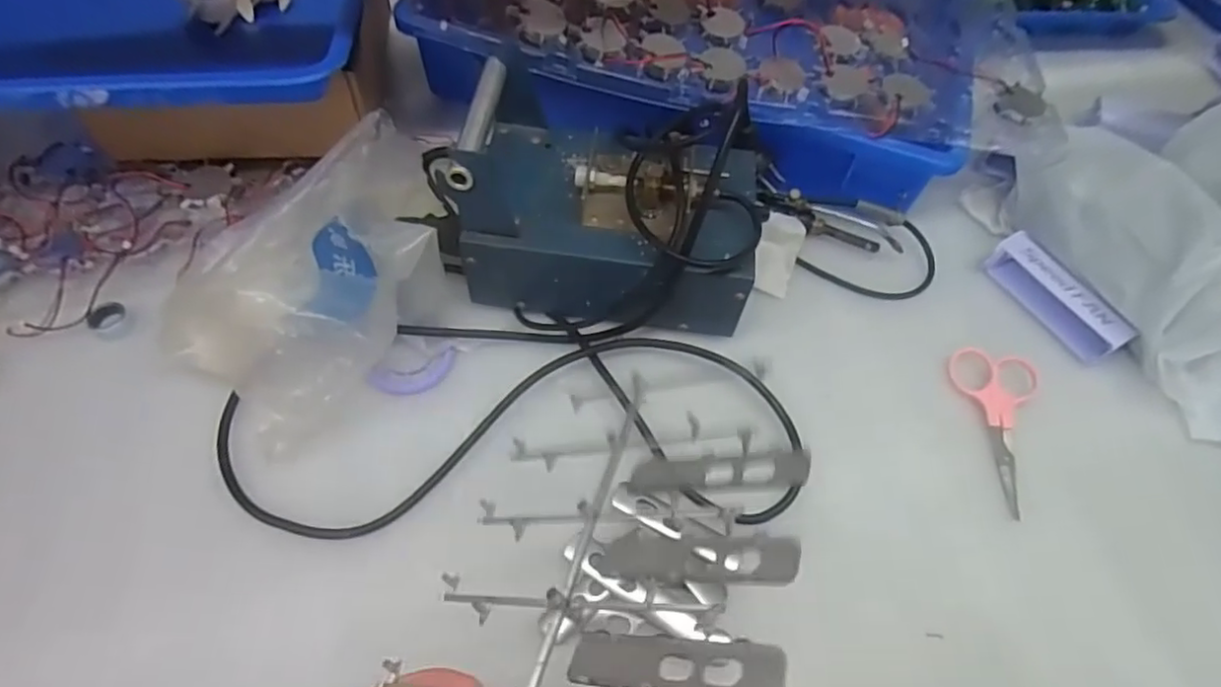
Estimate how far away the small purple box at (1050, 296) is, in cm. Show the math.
Endpoints: (999, 242), (1116, 349)
Real span ≈ 11.0 cm
Apparent span = √((1116 - 999)² + (349 - 242)²) = 159 px
Focal length ≈ 650 px
Depth = focal length · real span / apparent span = 650 · 11.0 / 159 = 45.0 cm
